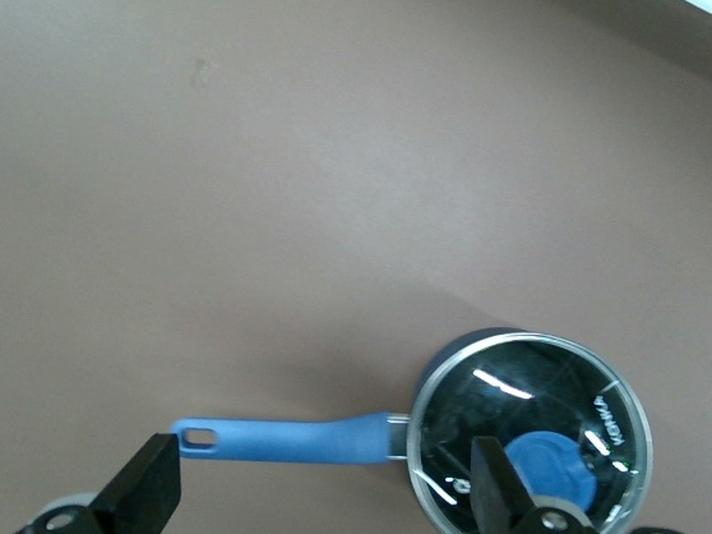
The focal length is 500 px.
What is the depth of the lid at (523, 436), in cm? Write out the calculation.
True size ≈ 17.5 cm
Edge pixels: (407, 449), (646, 424)
Size in pixels = √((646 − 407)² + (449 − 424)²) = 240 px
Depth = focal length × true size ÷ size in pixels = 500 × 17.5 ÷ 240 = 36.5 cm
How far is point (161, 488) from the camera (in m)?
0.139
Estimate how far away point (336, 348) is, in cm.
46.0
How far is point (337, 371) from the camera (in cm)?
45.9
